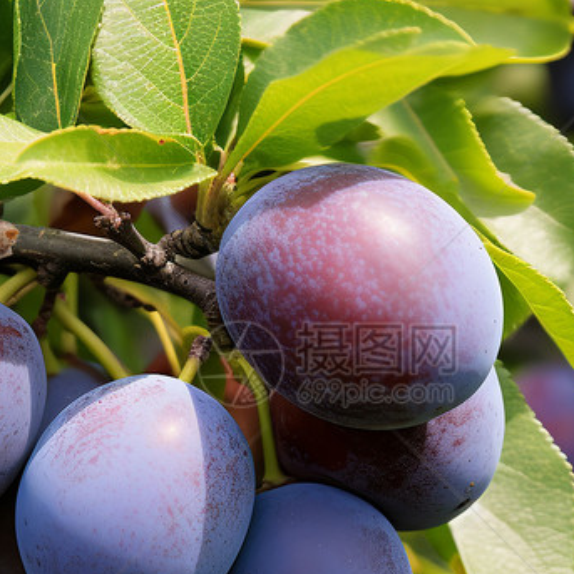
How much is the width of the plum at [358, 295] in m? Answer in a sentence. I'd say 0.047 m.
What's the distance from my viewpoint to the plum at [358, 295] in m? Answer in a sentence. I'd say 0.261 m.
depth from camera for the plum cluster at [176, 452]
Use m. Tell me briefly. Roughly 0.268 m from the viewpoint.
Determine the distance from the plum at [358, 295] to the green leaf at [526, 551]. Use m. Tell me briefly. Around 0.071 m.
